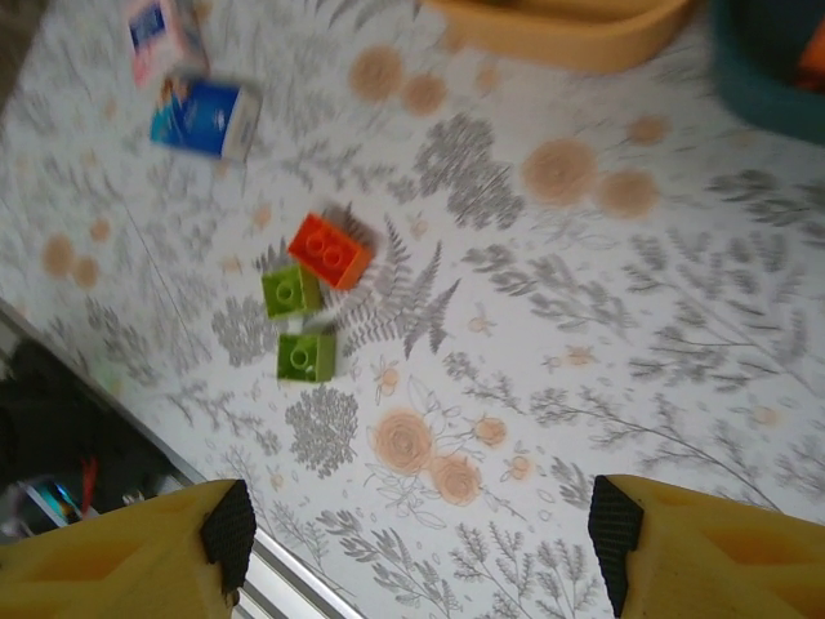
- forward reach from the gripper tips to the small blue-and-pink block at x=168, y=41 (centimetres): 36.0
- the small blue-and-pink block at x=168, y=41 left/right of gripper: left
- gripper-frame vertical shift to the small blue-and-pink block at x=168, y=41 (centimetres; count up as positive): 9.6
